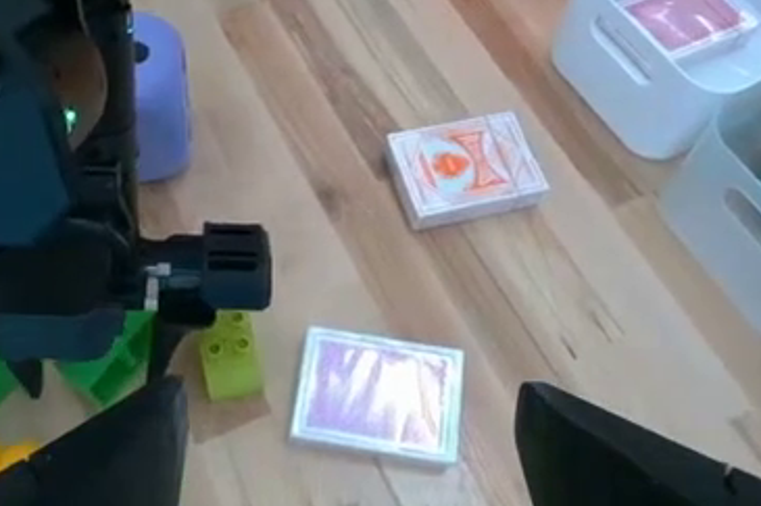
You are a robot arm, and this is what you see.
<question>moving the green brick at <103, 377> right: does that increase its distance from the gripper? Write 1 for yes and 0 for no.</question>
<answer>0</answer>
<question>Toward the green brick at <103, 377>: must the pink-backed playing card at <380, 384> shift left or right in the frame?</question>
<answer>Left</answer>
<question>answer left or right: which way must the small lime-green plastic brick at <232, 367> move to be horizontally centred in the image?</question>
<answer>Right</answer>
